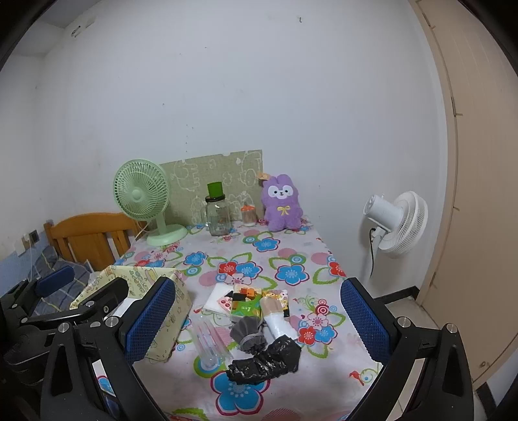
**Suppose this photo were printed on window glass so it reads correctly from indoors. Seen from outdoors, is the green desk fan near (x=141, y=186) to the right or left of the white floor fan near (x=401, y=221)?**
right

**In the image, which direction should the purple plush bunny be nudged to increase its distance from the white floor fan near (x=401, y=221), right or left?**
left

**Pushing the green desk fan near (x=141, y=186) away from the purple plush bunny: right or left, camera view?**
left

